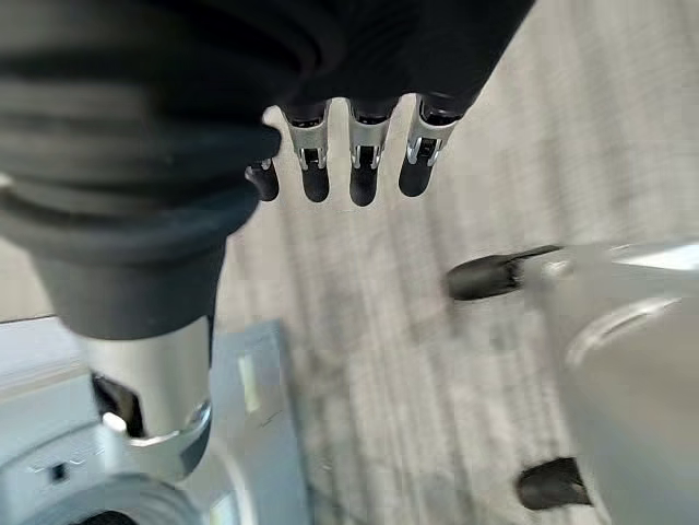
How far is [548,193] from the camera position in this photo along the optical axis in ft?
1.813

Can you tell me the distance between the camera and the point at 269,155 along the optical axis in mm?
68

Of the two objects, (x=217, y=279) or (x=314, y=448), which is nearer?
(x=217, y=279)

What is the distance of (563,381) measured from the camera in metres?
0.177

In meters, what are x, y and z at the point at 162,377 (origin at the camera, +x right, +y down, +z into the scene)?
(-0.031, 0.018, 0.063)

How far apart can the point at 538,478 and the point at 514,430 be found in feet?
0.241

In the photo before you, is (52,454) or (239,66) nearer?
(239,66)

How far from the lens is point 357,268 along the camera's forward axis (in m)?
0.629

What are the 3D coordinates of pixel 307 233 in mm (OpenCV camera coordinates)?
(-47, -86, 652)

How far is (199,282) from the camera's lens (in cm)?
6.0

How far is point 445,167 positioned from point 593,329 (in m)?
0.452

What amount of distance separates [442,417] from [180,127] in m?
0.648

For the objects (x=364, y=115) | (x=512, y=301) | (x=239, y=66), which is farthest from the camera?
(x=512, y=301)

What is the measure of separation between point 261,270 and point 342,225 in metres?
0.184

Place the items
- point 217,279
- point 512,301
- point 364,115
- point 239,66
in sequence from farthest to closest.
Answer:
point 512,301
point 364,115
point 217,279
point 239,66

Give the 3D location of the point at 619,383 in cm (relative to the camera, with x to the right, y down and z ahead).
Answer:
(12.0, 4.4, 14.4)

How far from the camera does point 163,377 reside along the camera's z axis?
6.3 cm

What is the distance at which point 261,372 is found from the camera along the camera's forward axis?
0.592m

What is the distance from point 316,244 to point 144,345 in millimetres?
594

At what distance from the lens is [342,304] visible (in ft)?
2.094

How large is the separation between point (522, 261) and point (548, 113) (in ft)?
0.804

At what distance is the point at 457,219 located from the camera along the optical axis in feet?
1.922
